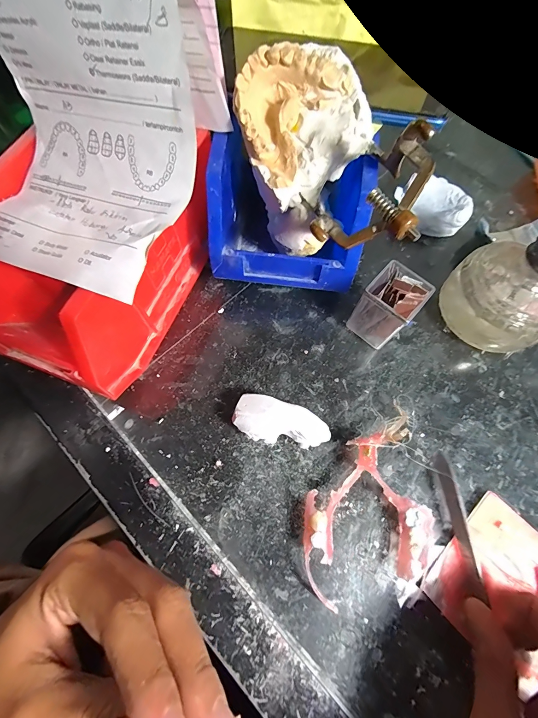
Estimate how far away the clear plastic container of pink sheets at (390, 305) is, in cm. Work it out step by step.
Edges: (414, 272), (360, 339)
Physical size ≈ 6.0 cm
Size in pixels = sqrt((414 - 360)^2 + (339 - 272)^2) = 86 px
Focal length ≈ 310 px
Distance from the camera = focal length * physical size / size in pixels = 310 * 6.0 / 86 = 21.6 cm
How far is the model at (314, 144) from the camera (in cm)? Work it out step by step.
Edges: (309, 43), (309, 256)
Physical size ≈ 12.9 cm
Size in pixels = 256 - 43 = 213 px
Distance from the camera = focal length * physical size / size in pixels = 310 * 12.9 / 213 = 18.8 cm
